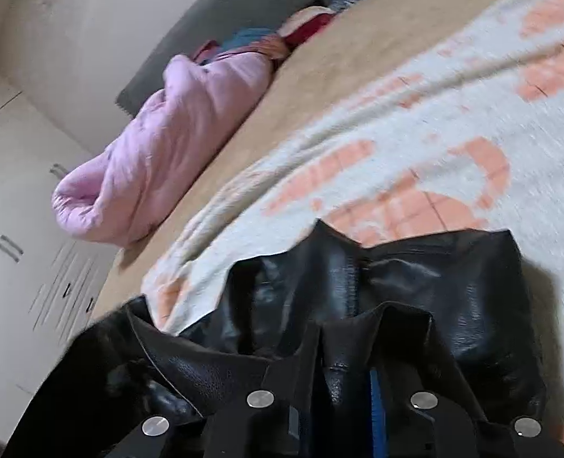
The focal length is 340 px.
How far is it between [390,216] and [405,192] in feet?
0.088

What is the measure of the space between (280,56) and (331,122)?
3.265ft

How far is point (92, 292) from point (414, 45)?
7.869ft

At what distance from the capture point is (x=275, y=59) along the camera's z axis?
1298 mm

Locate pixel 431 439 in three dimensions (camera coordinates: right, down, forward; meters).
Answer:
(0.030, 0.045, 0.056)

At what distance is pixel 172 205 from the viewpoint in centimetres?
105.0

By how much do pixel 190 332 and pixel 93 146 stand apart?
2.744 meters

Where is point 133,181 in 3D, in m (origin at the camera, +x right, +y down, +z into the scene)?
(-0.469, -0.150, 0.981)

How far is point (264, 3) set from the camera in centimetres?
153.6

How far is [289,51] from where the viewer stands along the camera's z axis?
1324mm

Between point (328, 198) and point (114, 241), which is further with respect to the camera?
point (114, 241)

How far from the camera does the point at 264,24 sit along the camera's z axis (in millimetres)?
1605

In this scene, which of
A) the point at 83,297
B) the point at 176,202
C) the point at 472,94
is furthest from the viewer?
the point at 83,297

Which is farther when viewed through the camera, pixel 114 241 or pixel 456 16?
pixel 114 241

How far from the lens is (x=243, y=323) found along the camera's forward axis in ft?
1.019

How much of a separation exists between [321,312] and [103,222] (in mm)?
993

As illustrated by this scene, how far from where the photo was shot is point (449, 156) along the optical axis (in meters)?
0.271

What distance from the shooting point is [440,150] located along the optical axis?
28.4 centimetres

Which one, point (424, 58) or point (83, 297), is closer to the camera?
point (424, 58)

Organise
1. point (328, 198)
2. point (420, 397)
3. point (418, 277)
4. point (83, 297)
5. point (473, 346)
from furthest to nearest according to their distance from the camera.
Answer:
point (83, 297) → point (328, 198) → point (418, 277) → point (473, 346) → point (420, 397)

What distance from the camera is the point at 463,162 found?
254 millimetres

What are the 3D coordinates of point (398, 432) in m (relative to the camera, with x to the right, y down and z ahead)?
(0.024, 0.045, 0.061)

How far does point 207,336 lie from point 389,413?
1.018 feet
